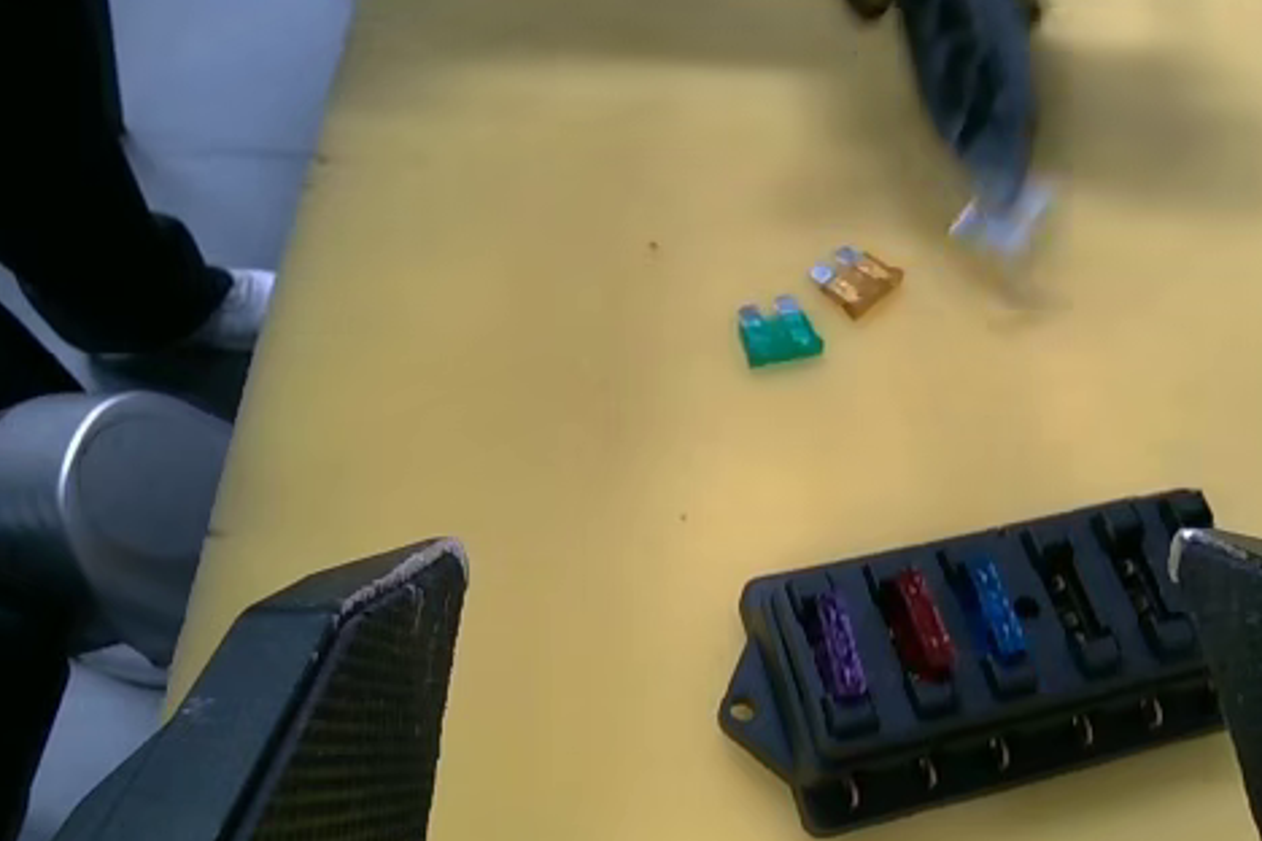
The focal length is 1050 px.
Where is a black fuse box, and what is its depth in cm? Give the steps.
Pixel: (1026, 650)
Edges: (949, 540), (1002, 788)
Apparent span = √((1002 - 949)² + (788 - 540)²) = 254 px
Actual span ≈ 4.6 cm
Depth = focal length × actual span / apparent span = 1050 × 4.6 / 254 = 19.0 cm
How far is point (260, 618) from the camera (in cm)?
7.5
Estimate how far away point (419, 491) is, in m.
0.229
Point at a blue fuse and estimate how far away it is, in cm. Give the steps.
Pixel: (988, 602)
Edges: (971, 559), (1014, 661)
Apparent span = √((1014 - 971)² + (661 - 559)²) = 111 px
Actual span ≈ 2.0 cm
Depth = focal length × actual span / apparent span = 1050 × 2.0 / 111 = 18.9 cm
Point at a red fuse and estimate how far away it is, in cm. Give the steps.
Pixel: (910, 610)
Edges: (896, 576), (938, 678)
Apparent span = √((938 - 896)² + (678 - 576)²) = 110 px
Actual span ≈ 2.0 cm
Depth = focal length × actual span / apparent span = 1050 × 2.0 / 110 = 19.1 cm
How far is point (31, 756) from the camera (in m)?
0.341
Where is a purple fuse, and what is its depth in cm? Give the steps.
Pixel: (831, 632)
Edges: (820, 596), (850, 702)
Apparent span = √((850 - 820)² + (702 - 596)²) = 110 px
Actual span ≈ 2.0 cm
Depth = focal length × actual span / apparent span = 1050 × 2.0 / 110 = 19.1 cm
